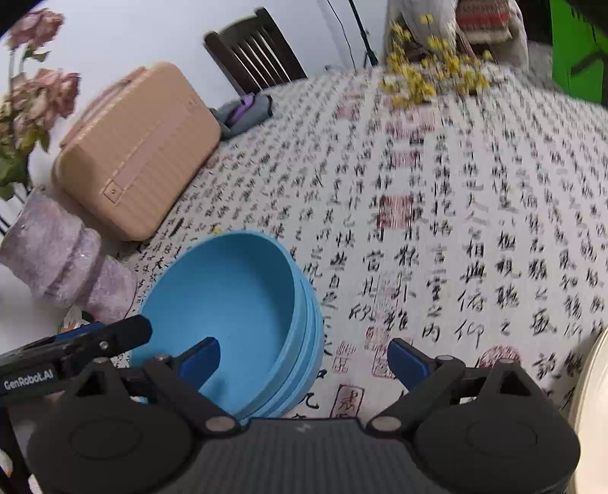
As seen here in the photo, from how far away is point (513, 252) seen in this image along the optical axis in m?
0.223

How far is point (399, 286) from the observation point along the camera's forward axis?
0.257 metres

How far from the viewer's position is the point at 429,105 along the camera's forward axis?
0.383 meters

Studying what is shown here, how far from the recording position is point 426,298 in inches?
9.48

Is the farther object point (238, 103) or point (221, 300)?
point (238, 103)

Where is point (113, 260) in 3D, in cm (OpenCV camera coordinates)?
(-31.5, -2.2, 38.7)

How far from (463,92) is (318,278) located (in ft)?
1.430

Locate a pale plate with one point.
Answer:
(593, 391)

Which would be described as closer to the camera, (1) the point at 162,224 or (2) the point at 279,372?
(2) the point at 279,372

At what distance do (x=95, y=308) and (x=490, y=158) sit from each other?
0.611m

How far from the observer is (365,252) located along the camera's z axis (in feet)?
0.951

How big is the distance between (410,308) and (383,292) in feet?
0.103

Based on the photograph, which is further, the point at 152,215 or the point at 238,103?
the point at 238,103

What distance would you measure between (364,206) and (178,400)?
0.299 meters

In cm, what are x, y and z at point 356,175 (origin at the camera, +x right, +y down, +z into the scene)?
(6.8, -12.9, 35.2)

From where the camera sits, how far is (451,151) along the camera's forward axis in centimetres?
31.5

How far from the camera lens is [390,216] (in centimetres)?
30.0

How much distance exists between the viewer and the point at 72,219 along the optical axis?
0.305 meters
